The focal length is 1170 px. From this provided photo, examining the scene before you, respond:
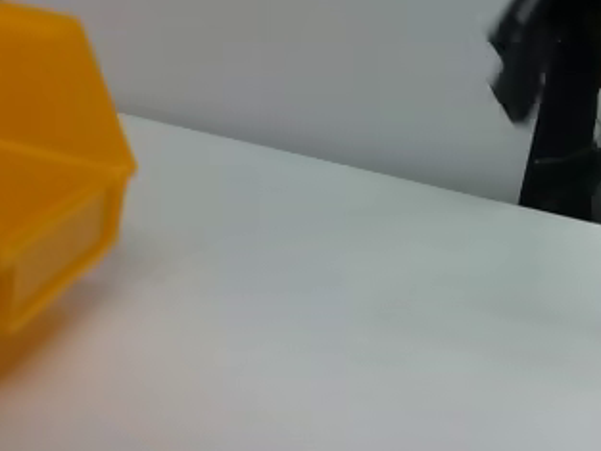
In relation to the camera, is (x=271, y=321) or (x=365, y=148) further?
(x=365, y=148)

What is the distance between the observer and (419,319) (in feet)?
1.876

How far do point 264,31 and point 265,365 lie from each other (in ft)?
1.276

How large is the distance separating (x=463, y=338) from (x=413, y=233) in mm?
149

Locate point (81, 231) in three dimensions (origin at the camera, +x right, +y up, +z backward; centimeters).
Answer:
(-8.8, -0.2, -47.4)

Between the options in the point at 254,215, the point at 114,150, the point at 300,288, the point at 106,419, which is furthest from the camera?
the point at 254,215

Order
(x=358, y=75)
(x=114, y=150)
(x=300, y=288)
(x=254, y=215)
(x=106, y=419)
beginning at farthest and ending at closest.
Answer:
(x=358, y=75) → (x=254, y=215) → (x=300, y=288) → (x=114, y=150) → (x=106, y=419)

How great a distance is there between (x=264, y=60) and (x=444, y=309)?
0.312 meters

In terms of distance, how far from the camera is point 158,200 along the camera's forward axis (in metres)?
0.675

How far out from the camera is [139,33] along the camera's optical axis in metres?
0.850

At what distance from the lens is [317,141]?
0.845 meters

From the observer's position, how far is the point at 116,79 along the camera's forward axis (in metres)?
0.864

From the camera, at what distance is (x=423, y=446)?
45.2 centimetres

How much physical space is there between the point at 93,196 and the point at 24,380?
77 millimetres

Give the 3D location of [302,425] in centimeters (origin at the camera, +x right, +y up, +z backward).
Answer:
(0.1, -7.5, -45.1)

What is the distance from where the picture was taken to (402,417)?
0.472 meters

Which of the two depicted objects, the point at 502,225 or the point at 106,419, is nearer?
the point at 106,419

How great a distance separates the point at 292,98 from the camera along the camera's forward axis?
0.840 metres

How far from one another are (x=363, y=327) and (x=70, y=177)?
0.499ft

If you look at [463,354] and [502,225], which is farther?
[502,225]

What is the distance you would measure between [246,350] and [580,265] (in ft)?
0.881

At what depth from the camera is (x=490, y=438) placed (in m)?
0.469

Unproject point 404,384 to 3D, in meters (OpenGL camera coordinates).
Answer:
(0.044, -0.067, -0.501)
